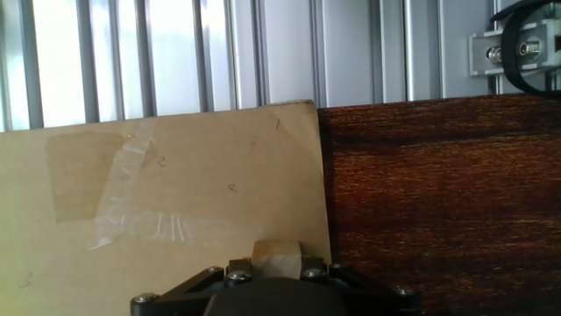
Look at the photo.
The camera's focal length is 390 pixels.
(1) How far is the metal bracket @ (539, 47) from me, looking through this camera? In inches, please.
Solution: 9.6
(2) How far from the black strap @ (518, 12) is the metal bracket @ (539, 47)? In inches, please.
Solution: 1.0
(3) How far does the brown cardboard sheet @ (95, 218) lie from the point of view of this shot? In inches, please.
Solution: 10.8
